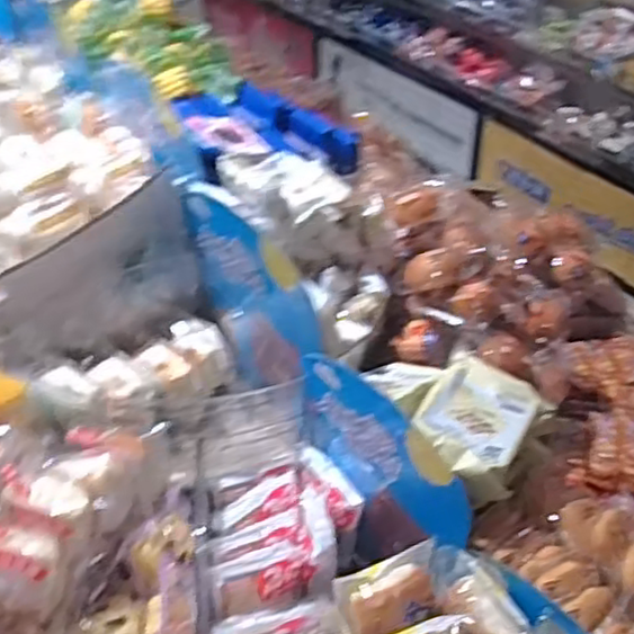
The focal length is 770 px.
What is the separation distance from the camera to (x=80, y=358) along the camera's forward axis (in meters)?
1.01

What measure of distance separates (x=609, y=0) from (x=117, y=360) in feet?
7.57

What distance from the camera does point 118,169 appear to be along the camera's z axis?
1062 millimetres

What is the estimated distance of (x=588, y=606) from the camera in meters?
0.71

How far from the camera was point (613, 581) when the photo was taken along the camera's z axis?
742mm

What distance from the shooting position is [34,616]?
2.375 feet

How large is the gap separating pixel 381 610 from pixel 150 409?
1.337 feet

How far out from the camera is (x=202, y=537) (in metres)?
0.86

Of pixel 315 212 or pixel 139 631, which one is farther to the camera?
pixel 315 212

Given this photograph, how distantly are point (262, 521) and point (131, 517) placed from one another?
0.14 m

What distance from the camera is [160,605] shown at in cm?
77.2

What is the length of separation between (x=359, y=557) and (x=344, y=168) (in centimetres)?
54.8

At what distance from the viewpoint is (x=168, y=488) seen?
88.8cm

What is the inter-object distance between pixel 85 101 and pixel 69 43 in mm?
163

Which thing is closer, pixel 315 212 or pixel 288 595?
pixel 288 595

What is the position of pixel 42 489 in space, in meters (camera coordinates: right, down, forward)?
(-0.248, 0.164, 0.773)

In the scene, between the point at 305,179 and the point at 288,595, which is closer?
the point at 288,595

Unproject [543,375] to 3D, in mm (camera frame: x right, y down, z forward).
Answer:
(296, 77, 968)

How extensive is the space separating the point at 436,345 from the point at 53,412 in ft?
1.48

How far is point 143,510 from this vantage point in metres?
0.84

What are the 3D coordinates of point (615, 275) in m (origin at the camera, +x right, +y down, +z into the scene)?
(1.079, -0.150, 2.667)
